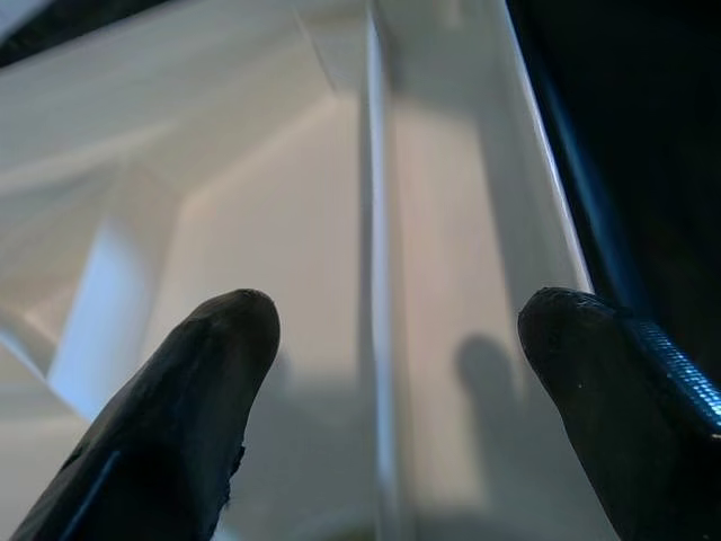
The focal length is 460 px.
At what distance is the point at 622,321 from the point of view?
0.234 ft

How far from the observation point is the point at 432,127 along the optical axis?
17.9 centimetres

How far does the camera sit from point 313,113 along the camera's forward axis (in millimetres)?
201

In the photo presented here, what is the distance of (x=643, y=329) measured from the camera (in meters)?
0.069

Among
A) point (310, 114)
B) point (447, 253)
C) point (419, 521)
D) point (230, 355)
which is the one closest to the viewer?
point (230, 355)

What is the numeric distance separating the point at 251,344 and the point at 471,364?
6.2 cm

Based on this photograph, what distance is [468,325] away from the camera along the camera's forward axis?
0.128 metres

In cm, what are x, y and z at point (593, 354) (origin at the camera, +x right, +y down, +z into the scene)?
(3.8, 1.4, 7.5)

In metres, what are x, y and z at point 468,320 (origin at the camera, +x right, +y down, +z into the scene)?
(0.029, 0.014, 0.129)

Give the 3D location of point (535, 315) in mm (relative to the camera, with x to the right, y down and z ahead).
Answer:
(36, 9, 97)

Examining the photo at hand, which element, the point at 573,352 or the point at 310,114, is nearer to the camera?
the point at 573,352

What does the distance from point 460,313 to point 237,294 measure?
6.5 centimetres

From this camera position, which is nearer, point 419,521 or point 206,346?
point 206,346

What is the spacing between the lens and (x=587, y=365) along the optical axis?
0.253ft

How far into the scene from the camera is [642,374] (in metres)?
0.064

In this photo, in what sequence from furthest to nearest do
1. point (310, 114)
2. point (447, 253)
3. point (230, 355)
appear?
point (310, 114)
point (447, 253)
point (230, 355)

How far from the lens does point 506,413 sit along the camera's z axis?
0.367 feet

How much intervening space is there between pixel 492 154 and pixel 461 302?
0.199 ft

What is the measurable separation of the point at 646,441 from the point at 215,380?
0.064m

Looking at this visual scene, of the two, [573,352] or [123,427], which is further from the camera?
[573,352]

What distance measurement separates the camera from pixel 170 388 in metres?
0.063

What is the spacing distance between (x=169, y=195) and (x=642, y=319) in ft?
0.620
